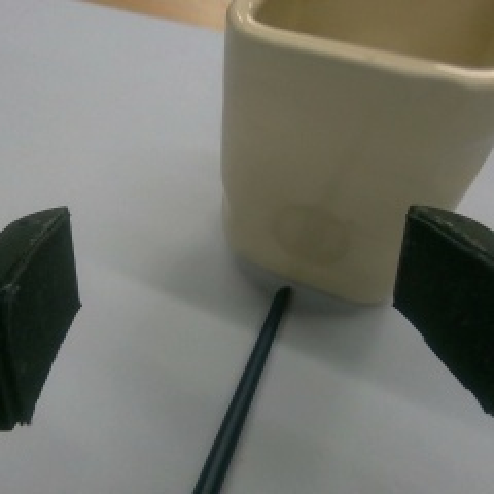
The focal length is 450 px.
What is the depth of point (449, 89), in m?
0.104
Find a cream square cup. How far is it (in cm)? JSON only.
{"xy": [377, 87], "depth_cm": 11.0}
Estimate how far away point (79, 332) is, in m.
0.183
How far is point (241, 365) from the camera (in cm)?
17.2
